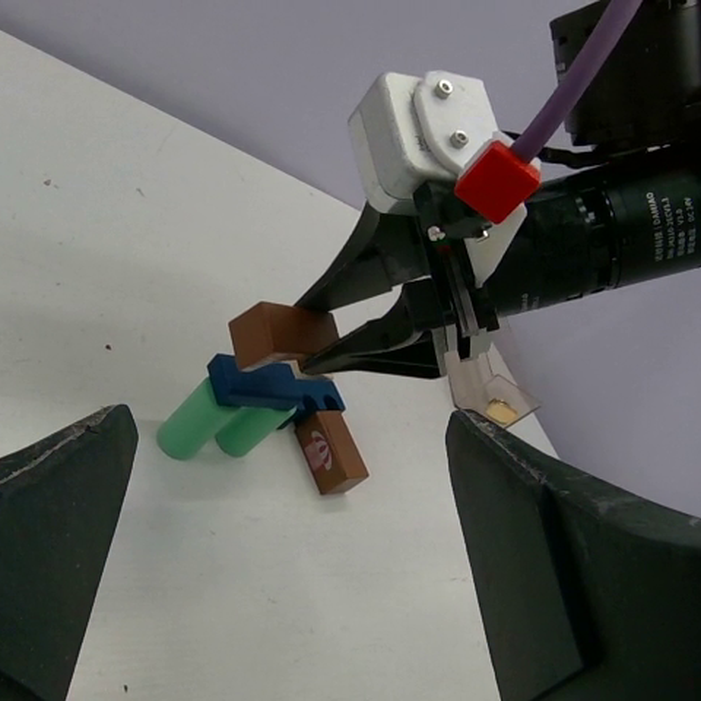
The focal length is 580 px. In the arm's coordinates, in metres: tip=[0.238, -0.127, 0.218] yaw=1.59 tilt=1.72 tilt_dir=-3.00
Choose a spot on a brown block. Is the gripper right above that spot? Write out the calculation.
Brown block: pixel (335, 460)
Going straight down, the gripper lands at: (10, 671)
Error right in the image ≈ 0.162 m
Error up in the image ≈ 0.184 m
Image right, in the arm's axes = (cos(yaw), sin(yaw)) = (cos(1.59), sin(1.59)) = (-0.019, 1.000)
Image up, in the arm's axes = (-sin(yaw), cos(yaw)) = (-1.000, -0.019)
Move = error right × image right + error up × image up = 0.162 × (-0.019, 1.000) + 0.184 × (-1.000, -0.019) = (-0.187, 0.159) m
Target = tip + move = (0.238, -0.127) + (-0.187, 0.159) = (0.051, 0.032) m
Distance to move = √((-0.187)² + 0.159²) = 0.245 m
Lined up (within 0.02 m)? 0.245 ≥ 0.02, so no
